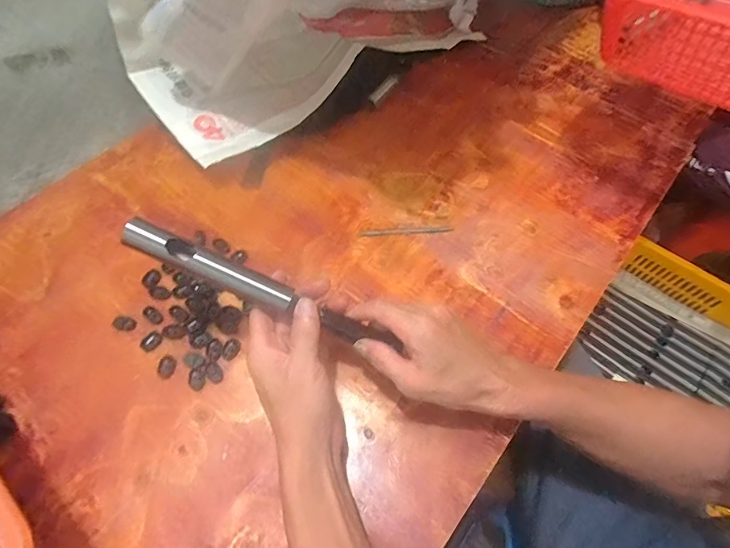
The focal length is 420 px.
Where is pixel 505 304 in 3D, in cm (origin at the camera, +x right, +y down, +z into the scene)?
(15.6, 3.4, 46.4)

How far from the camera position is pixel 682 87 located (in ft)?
1.364

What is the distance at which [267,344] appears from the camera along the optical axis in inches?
13.75

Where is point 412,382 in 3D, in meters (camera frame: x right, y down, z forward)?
(0.038, 0.086, 0.338)

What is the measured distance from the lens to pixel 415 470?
0.380 metres

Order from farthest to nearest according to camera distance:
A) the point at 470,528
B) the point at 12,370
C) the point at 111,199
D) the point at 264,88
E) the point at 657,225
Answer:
the point at 657,225
the point at 470,528
the point at 264,88
the point at 111,199
the point at 12,370

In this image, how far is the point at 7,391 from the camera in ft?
1.352

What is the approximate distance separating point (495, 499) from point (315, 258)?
73.8cm

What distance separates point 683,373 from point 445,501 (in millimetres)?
745

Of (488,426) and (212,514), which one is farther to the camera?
(488,426)

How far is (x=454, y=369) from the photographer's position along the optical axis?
33.9cm

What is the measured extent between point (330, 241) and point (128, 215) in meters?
0.245

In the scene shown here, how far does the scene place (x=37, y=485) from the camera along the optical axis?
0.370 meters

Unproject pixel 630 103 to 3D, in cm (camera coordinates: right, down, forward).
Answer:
(40.1, -25.7, 62.5)

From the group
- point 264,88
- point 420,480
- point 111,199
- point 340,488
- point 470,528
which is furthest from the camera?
point 470,528

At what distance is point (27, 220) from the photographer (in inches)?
20.21

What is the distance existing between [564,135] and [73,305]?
0.651m

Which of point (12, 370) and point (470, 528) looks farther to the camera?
point (470, 528)

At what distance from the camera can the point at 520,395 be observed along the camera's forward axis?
0.344 metres

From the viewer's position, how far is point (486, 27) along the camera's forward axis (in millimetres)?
695

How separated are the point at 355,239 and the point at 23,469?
0.376 metres

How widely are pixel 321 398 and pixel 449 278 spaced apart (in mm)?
220

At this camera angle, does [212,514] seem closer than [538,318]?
Yes
